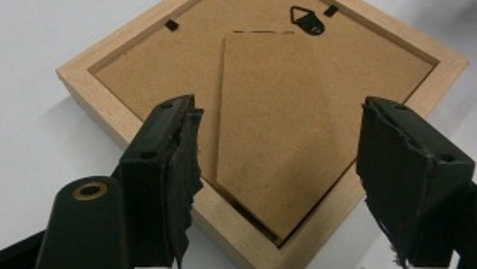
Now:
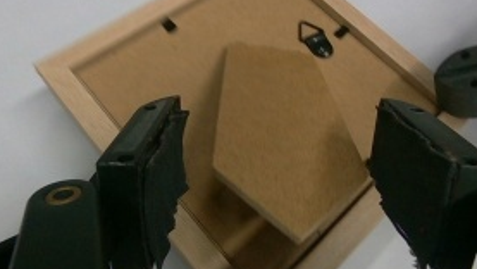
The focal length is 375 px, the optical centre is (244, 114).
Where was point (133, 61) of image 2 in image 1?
[142, 58]
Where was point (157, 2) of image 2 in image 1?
[160, 6]
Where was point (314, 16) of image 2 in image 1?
[303, 0]
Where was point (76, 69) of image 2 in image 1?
[92, 70]
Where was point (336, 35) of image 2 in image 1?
[326, 14]
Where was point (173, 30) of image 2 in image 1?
[175, 28]
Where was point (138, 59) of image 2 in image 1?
[147, 56]
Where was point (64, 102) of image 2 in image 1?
[84, 97]
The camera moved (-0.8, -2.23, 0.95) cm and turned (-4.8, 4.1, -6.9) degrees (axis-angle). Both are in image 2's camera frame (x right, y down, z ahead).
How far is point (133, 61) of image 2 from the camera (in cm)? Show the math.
Same point in image 1: (142, 58)
Lens distortion: small
Without the rotation = (142, 58) rotated by (4.8, -4.1, 6.9) degrees = (120, 10)
Disparity in y = 10 - 61 = -51 px
Pixels from centre = 10 - 114 = -104 px
Depth = (focal length · move down - pixels from centre · move ahead) / disparity = (375 · (-2.23) - (-104) · 0.95) / (-51) = (-836.25 - (-98.8)) / (-51) = -737.45 / (-51) = 14.5 cm
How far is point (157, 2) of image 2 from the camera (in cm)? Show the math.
Same point in image 1: (160, 6)
Lens distortion: small
Without the rotation = (160, 6) rotated by (4.8, -4.1, 6.9) degrees = (145, -43)
Disparity in y = -43 - 2 = -45 px
Pixels from centre = -43 - 114 = -157 px
Depth = (focal length · move down - pixels from centre · move ahead) / disparity = (375 · (-2.23) - (-157) · 0.95) / (-45) = (-836.25 - (-149.15)) / (-45) = -687.1 / (-45) = 15.3 cm
